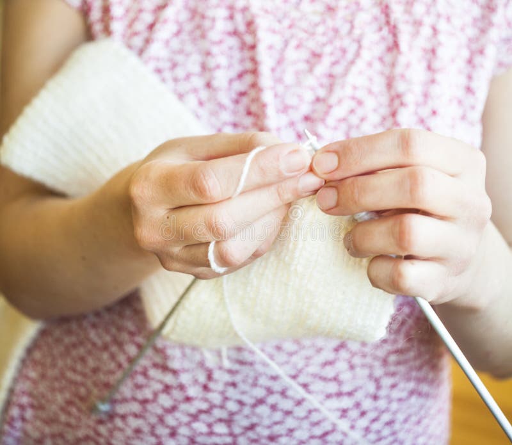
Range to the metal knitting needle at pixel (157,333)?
41.2cm
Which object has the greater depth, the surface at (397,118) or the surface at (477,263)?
the surface at (397,118)
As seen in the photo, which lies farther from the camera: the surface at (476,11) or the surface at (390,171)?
the surface at (476,11)
